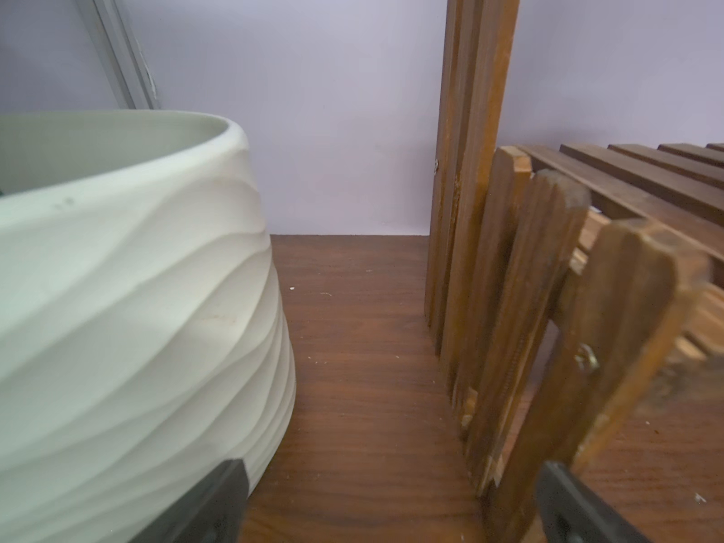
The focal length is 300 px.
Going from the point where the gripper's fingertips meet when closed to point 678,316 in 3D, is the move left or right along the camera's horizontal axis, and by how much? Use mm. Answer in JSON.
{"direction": "right", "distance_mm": 61}

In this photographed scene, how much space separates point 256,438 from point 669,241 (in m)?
0.18

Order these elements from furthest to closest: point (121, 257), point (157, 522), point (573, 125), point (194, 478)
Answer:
point (573, 125)
point (194, 478)
point (121, 257)
point (157, 522)

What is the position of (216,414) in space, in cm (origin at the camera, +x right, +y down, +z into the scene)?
(-6.2, 5.8, 13.4)

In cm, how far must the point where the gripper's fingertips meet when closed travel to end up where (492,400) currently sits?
8.4

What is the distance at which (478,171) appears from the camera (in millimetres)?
154

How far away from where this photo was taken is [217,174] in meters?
0.11

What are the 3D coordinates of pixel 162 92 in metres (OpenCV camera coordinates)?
(-0.256, -0.216, 0.438)

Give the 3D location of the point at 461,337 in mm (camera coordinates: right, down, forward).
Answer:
(71, 44, 206)

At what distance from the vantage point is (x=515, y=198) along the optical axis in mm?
126

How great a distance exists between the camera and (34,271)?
0.08 metres

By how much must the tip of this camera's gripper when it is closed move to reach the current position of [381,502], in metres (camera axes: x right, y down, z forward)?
(0.004, 0.074, 0.086)

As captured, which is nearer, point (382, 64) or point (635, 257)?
point (635, 257)

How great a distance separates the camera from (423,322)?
0.32 m

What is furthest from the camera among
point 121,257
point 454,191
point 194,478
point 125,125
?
point 125,125

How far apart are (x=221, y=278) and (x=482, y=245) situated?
0.12m

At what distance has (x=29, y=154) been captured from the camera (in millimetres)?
210

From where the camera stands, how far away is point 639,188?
0.15 metres

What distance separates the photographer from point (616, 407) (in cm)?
7.5

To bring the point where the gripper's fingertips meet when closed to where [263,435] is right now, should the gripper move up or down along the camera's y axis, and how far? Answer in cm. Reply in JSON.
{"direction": "down", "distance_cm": 2.7}

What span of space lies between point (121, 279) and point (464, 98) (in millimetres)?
171

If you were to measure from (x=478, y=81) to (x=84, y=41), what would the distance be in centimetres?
47.4

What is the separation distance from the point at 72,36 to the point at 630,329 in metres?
0.57

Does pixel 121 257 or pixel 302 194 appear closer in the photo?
pixel 121 257

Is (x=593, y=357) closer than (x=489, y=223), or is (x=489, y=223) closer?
(x=593, y=357)

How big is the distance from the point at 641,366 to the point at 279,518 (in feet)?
0.64

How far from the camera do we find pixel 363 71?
0.41m
